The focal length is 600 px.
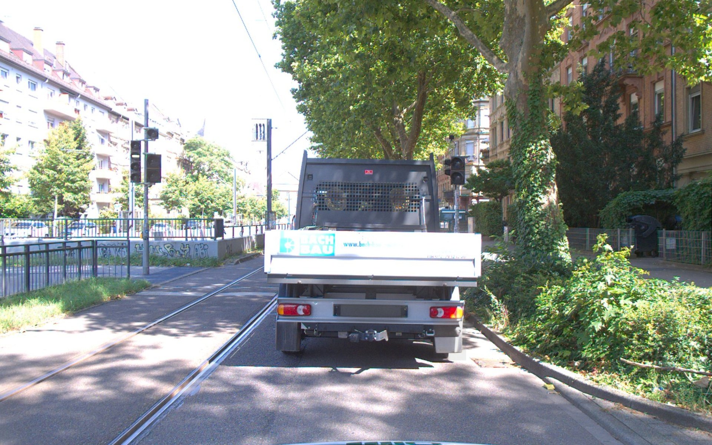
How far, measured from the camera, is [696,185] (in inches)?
676

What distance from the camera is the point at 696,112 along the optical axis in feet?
89.3

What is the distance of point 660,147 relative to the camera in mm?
25214

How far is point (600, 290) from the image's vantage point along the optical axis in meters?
6.02

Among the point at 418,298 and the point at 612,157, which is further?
the point at 612,157

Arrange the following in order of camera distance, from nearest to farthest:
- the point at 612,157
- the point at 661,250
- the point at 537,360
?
the point at 537,360
the point at 661,250
the point at 612,157

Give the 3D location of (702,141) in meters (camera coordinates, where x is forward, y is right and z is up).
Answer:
(26.05, 14.83, 3.22)

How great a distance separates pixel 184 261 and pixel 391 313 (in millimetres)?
14415

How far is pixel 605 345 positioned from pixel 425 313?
5.84 ft

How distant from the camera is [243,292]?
12496 millimetres

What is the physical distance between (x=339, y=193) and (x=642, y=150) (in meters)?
21.1

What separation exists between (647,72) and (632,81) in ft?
70.8

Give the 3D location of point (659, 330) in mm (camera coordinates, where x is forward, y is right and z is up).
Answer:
(5439, 2707, -970)

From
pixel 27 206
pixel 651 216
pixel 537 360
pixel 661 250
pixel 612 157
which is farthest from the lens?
pixel 27 206

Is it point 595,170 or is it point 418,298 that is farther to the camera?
point 595,170

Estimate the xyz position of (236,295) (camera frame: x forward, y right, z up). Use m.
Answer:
(12.06, -2.52, -1.47)

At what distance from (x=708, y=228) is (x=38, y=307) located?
1622cm

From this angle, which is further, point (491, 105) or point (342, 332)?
point (491, 105)

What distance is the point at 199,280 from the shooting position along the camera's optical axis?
15051 mm

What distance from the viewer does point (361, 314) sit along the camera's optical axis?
6147mm

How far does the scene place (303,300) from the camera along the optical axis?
6165 mm

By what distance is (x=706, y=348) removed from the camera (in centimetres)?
534

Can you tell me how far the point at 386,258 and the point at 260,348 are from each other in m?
2.30
